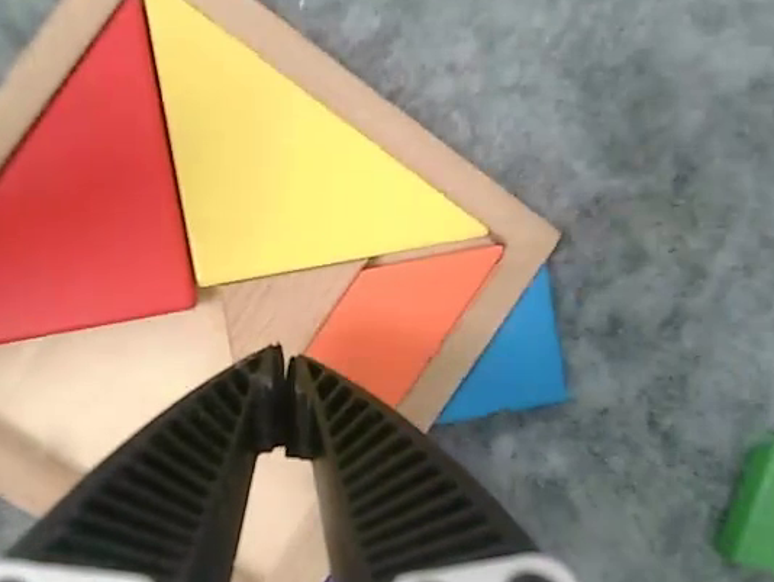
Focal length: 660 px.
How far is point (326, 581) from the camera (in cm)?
15.6
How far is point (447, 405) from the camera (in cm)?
15.6
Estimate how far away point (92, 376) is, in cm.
15.2
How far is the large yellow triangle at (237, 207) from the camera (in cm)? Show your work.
Physical size ≈ 4.6 cm
Edge pixels: (193, 266), (317, 100)
Apparent size = √((317 - 193)² + (266 - 100)²) = 207 px
Depth = focal length · physical size / apparent size = 660 · 4.6 / 207 = 14.7 cm
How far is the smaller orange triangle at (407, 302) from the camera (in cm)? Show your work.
Physical size ≈ 2.5 cm
Edge pixels: (361, 271), (450, 332)
Apparent size = √((450 - 361)² + (332 - 271)²) = 108 px
Depth = focal length · physical size / apparent size = 660 · 2.5 / 108 = 15.3 cm
